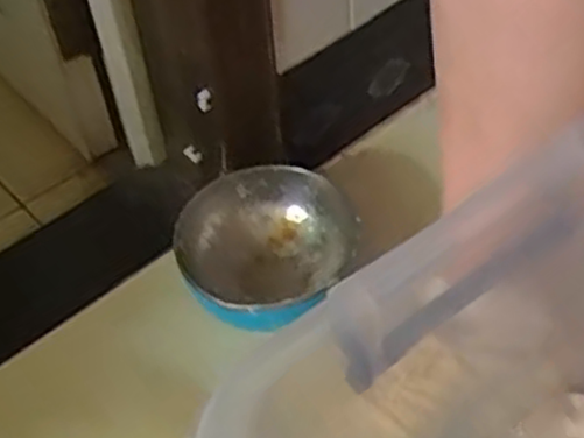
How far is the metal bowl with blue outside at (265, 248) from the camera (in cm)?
70.7
